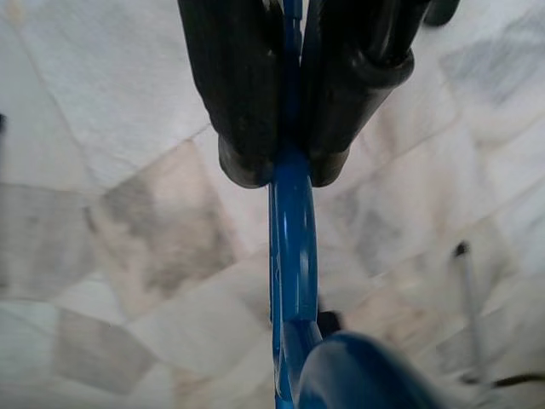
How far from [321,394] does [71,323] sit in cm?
101.5

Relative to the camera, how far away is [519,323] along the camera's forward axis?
97.8 centimetres

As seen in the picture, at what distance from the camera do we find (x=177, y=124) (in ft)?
2.196

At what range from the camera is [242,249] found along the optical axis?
80.4cm

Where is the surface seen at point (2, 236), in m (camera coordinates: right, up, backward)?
(-0.637, -0.063, -0.783)

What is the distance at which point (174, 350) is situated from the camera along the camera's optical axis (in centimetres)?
93.5

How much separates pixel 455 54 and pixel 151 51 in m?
0.577

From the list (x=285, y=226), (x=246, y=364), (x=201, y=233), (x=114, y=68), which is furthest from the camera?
(x=246, y=364)

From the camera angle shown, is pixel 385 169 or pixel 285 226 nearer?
pixel 285 226

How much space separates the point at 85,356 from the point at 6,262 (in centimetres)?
32.7

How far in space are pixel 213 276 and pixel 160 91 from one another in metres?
0.441

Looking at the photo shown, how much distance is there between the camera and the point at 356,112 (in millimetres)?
65

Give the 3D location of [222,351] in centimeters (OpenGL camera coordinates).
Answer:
(-14.3, -39.9, -94.7)

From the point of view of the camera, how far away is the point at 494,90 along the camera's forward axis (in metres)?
0.681

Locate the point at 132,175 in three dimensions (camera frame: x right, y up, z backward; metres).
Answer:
(-0.297, 0.071, -0.708)

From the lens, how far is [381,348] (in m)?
0.064

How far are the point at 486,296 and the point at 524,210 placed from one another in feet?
0.863

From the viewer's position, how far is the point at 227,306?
0.880 m

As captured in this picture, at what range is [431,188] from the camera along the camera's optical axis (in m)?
0.775

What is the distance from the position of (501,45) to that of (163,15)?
636mm

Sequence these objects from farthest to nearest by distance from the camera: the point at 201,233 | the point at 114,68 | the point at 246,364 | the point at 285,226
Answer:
the point at 246,364
the point at 201,233
the point at 114,68
the point at 285,226

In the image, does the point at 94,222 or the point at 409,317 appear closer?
the point at 94,222
